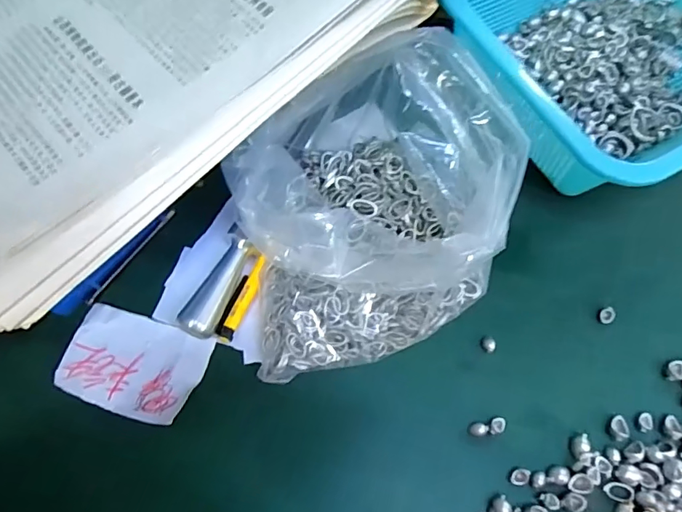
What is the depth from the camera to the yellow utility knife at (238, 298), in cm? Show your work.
Edges: (263, 256), (221, 342)
Real span across the line of sight ≈ 5.7 cm
Span in the image = √((263 - 221)² + (342 - 256)²) = 96 px
Focal length ≈ 490 px
Distance = focal length · real span / span in the image = 490 · 5.7 / 96 = 29.1 cm
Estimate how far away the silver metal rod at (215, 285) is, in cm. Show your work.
Edges: (247, 239), (190, 334)
Real span across the line of sight ≈ 6.5 cm
Span in the image = √((247 - 190)² + (334 - 239)²) = 111 px
Distance = focal length · real span / span in the image = 490 · 6.5 / 111 = 28.7 cm
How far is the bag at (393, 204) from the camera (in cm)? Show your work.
Edges: (261, 320), (529, 142)
Real span across the line of sight ≈ 18.0 cm
Span in the image = √((529 - 261)² + (320 - 142)²) = 322 px
Distance = focal length · real span / span in the image = 490 · 18.0 / 322 = 27.4 cm
